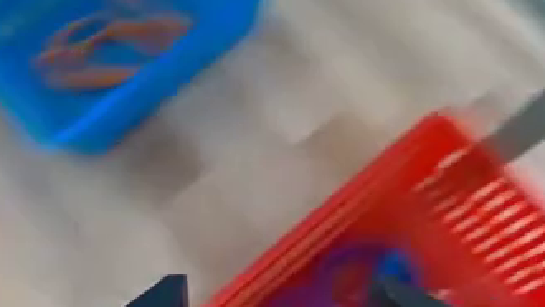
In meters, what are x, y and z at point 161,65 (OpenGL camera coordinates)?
(-0.052, 0.040, -0.249)

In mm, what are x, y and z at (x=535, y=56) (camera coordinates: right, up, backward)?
(155, 56, -332)

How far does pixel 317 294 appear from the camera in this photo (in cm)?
24.2

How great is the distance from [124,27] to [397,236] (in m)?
0.192

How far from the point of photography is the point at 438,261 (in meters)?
0.277

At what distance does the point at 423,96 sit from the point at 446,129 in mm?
72

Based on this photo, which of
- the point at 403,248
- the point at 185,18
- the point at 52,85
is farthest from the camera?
the point at 185,18

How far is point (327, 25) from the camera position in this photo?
0.331 metres

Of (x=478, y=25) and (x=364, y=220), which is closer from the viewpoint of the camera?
(x=364, y=220)

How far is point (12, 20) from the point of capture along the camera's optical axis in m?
0.300

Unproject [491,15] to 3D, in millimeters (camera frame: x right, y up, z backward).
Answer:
(132, 83, -341)

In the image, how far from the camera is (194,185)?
0.286 meters

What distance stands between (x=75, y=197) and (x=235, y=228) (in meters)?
0.088

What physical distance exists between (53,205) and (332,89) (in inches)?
6.61

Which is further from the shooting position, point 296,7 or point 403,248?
point 296,7

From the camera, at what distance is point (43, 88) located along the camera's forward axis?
0.973 ft

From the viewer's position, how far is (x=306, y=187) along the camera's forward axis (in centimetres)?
29.0

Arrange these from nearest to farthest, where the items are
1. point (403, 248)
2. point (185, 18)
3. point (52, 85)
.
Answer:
point (403, 248) → point (52, 85) → point (185, 18)

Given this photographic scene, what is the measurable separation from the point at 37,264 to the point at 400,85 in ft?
0.734

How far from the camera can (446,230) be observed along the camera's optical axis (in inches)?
11.14

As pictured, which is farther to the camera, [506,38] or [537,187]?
[506,38]

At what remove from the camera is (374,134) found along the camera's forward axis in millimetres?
305

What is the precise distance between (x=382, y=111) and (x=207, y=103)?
0.099 metres
